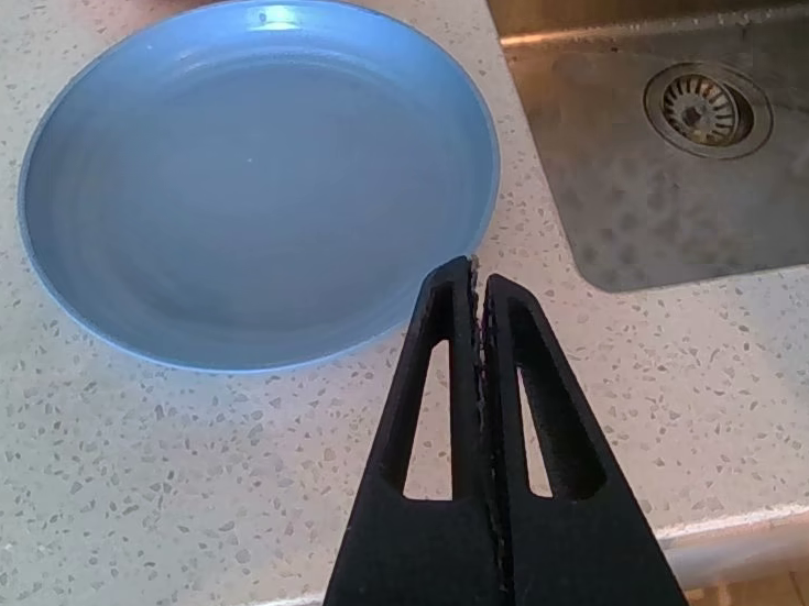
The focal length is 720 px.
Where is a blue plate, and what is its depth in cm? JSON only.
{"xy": [261, 174], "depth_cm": 32.0}
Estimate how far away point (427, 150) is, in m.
0.32
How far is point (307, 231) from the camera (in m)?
0.31
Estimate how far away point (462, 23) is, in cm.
37.7
